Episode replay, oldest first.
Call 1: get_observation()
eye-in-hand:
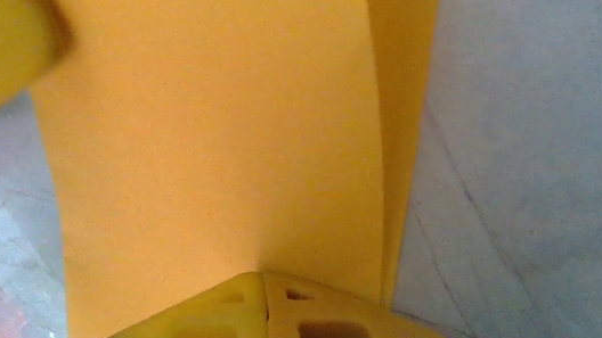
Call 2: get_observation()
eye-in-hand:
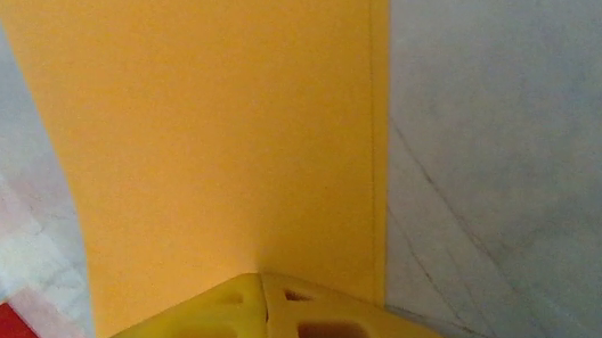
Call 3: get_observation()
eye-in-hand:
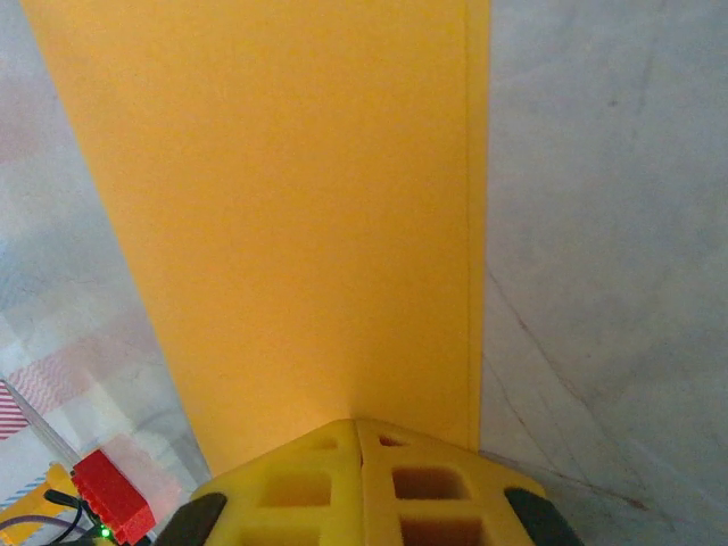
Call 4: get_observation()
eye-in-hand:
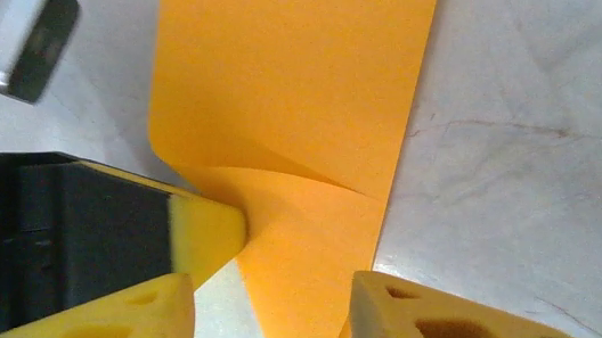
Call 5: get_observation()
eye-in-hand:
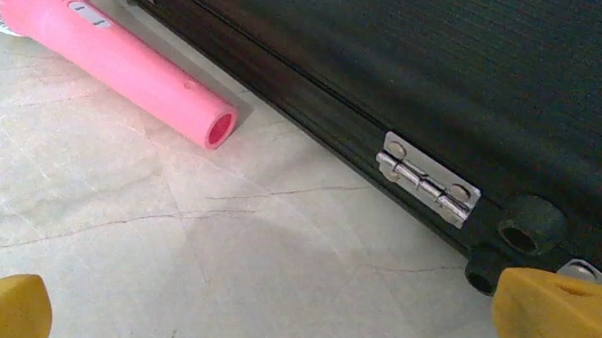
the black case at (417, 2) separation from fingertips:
10 cm.
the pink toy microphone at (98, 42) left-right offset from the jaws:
Left: 8 cm.
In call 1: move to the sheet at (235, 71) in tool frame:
Left: 1 cm, then up: 5 cm, then back: 0 cm.
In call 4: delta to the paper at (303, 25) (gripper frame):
Right: 1 cm, then up: 4 cm, then forward: 8 cm.
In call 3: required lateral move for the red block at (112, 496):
Left.
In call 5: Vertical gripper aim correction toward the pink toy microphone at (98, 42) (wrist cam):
Up.
